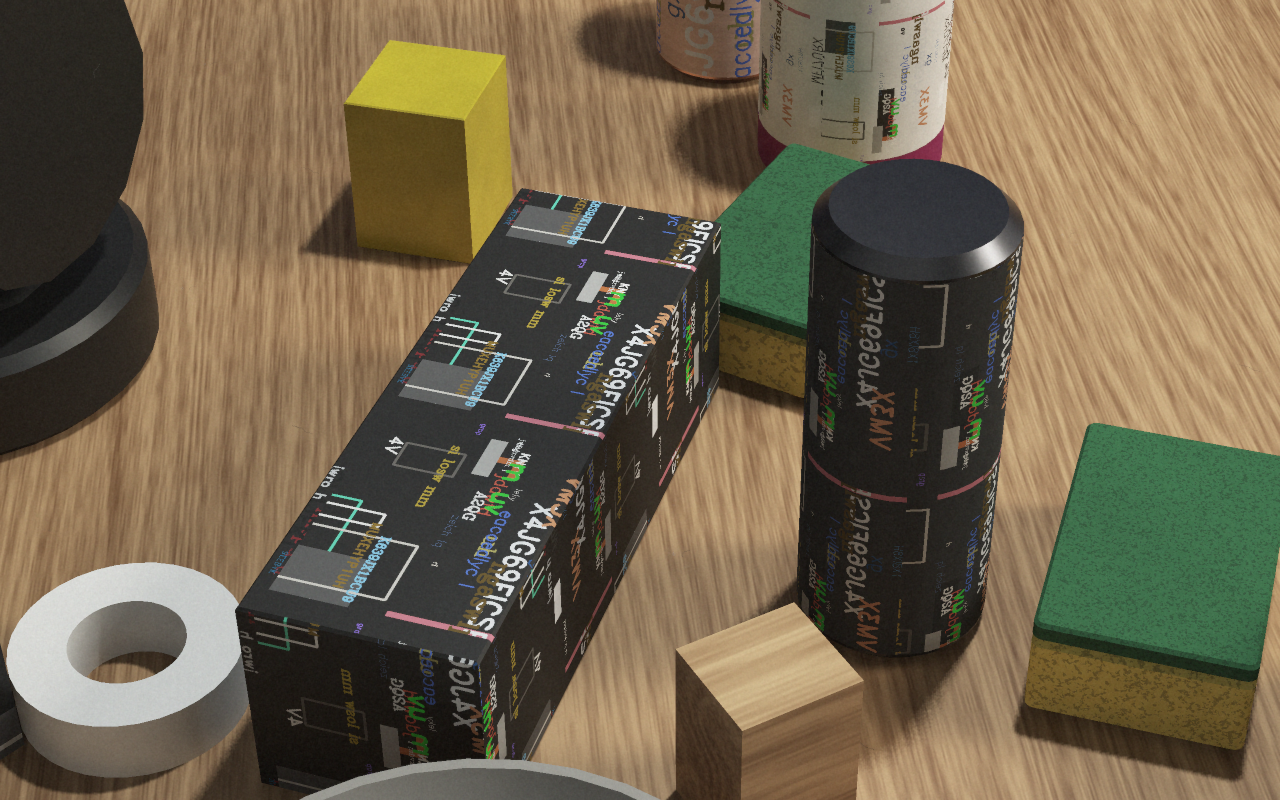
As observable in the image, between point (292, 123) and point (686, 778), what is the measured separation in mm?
367

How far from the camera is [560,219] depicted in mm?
725

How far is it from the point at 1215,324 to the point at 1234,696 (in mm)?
196

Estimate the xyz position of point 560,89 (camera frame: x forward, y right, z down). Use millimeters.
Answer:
(908, -30, -117)

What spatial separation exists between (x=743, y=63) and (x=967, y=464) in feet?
1.038

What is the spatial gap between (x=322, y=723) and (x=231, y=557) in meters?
0.108

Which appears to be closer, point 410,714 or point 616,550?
point 410,714

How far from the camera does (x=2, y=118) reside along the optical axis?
0.684 meters

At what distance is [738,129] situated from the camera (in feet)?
2.901

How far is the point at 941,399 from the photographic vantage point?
1.984 ft

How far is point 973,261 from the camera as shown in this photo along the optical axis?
584 mm

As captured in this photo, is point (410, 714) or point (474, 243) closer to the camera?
point (410, 714)

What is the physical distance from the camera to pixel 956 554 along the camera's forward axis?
0.641 m

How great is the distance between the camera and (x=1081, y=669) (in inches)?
24.91

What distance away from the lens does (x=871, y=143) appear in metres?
0.834

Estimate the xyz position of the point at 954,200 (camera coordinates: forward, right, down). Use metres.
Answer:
(0.602, 0.079, -0.050)

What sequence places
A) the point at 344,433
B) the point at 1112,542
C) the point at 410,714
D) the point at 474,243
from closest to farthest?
the point at 410,714 < the point at 1112,542 < the point at 344,433 < the point at 474,243

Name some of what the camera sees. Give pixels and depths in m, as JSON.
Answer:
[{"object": "can", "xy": [904, 402], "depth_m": 0.605}]
